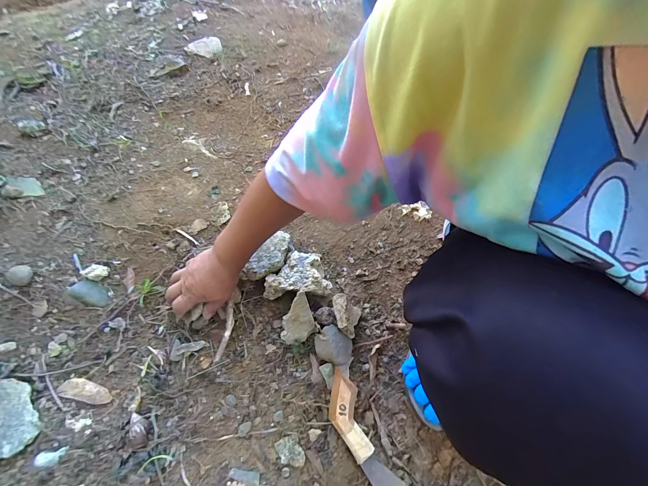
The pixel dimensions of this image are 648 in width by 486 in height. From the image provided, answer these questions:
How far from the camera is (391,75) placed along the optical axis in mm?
174

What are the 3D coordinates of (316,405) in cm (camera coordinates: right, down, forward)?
(-1.2, 24.9, 45.1)

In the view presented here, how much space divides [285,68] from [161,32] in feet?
1.725

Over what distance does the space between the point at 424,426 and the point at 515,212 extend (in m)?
0.414

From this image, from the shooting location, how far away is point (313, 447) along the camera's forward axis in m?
0.422

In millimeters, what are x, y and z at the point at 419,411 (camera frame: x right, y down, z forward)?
(143, 252, 436)

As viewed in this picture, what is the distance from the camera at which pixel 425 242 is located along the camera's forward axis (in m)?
0.561

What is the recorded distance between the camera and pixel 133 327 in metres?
0.507

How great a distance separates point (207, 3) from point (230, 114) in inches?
27.59

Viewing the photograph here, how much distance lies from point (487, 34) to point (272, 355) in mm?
475

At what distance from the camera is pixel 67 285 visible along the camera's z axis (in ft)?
1.727

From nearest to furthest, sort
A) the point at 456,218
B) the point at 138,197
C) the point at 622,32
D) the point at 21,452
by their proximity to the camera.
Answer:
the point at 622,32, the point at 456,218, the point at 21,452, the point at 138,197

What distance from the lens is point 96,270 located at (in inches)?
20.76

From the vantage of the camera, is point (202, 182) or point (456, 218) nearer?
point (456, 218)

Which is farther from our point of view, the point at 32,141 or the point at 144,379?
the point at 32,141

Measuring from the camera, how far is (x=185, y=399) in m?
0.452

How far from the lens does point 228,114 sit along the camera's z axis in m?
0.710

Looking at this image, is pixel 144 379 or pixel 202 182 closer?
pixel 144 379

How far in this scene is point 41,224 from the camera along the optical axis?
0.581 metres

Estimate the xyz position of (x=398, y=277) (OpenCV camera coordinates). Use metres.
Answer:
(0.139, 0.065, 0.543)

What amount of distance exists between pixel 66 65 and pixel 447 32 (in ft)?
3.855

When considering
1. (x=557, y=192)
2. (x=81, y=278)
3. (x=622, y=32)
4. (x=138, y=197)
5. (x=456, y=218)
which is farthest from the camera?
(x=138, y=197)

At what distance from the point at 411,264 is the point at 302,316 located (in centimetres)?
22.7
